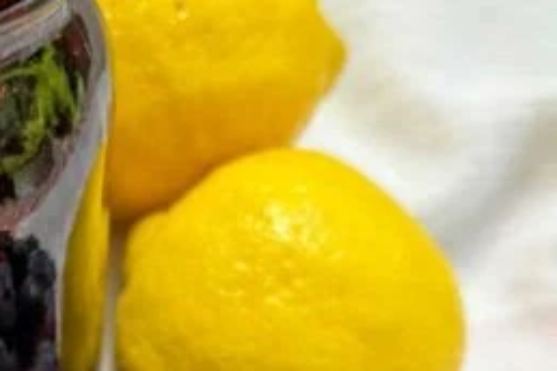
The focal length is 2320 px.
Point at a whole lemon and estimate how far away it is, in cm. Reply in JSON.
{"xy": [294, 296], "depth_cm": 36.7}
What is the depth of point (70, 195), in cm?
34.0
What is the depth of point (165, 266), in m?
0.381
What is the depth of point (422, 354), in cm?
37.5
